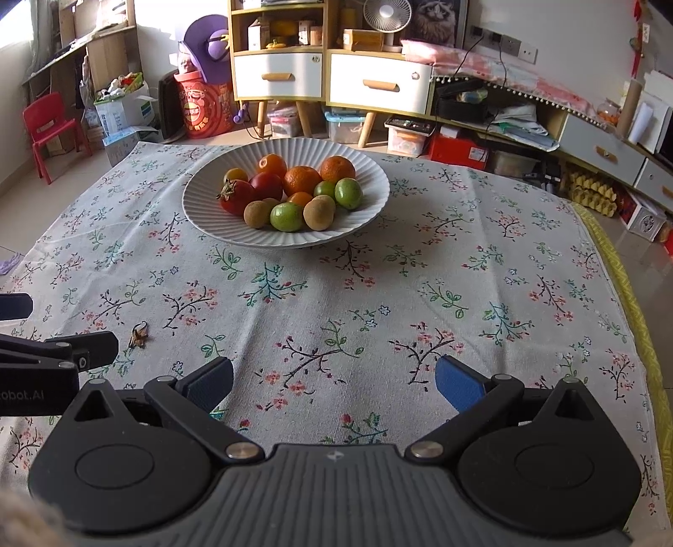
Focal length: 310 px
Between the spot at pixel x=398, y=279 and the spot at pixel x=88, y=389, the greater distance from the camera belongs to the spot at pixel x=398, y=279.
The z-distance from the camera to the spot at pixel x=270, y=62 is 92.2cm.
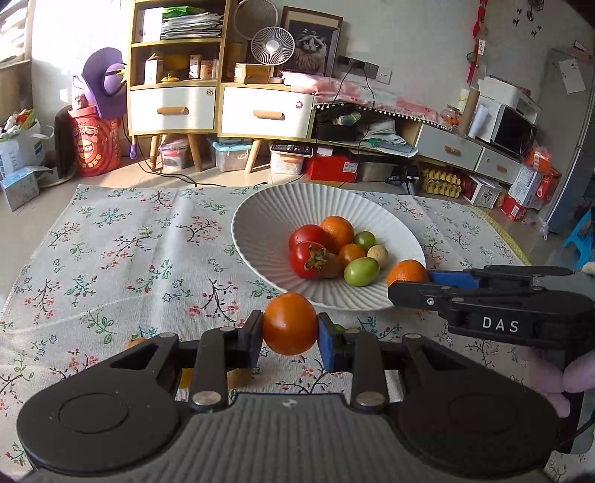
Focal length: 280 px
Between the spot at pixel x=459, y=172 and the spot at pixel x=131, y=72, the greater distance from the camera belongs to the spot at pixel x=459, y=172.
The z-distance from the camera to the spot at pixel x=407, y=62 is 110.1cm.
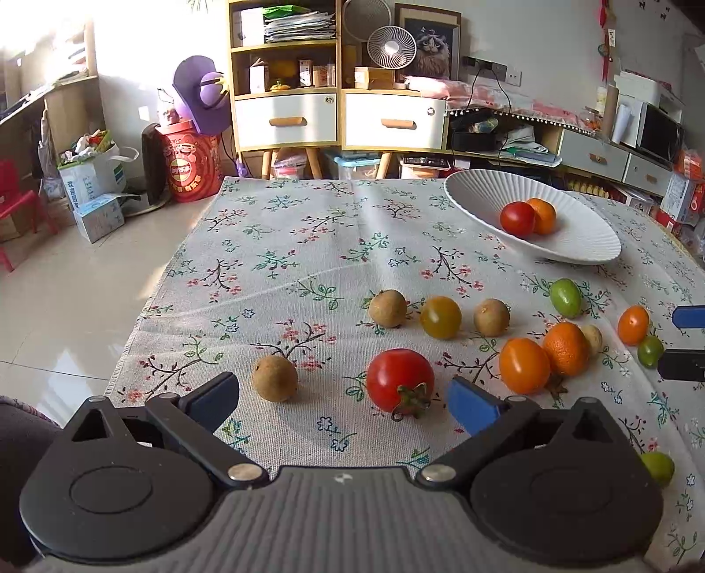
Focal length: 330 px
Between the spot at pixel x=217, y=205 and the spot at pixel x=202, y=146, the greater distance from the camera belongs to the spot at pixel x=202, y=146.
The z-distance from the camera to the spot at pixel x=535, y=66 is 101.4cm.
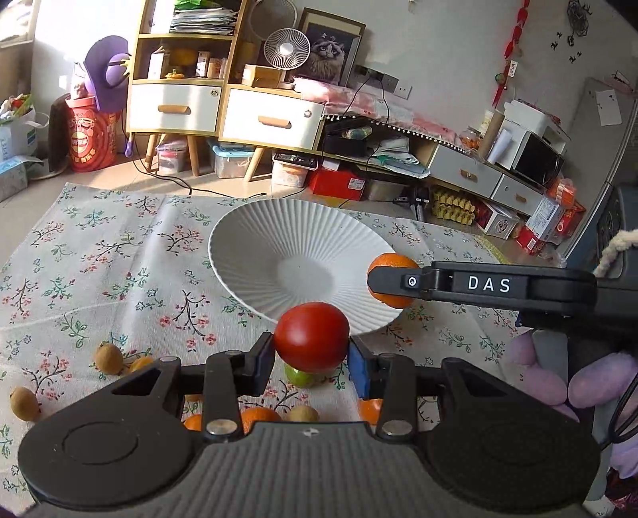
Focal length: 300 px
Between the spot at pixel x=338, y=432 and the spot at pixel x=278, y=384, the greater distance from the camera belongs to the spot at pixel x=278, y=384.
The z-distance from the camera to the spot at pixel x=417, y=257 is 41.8cm.
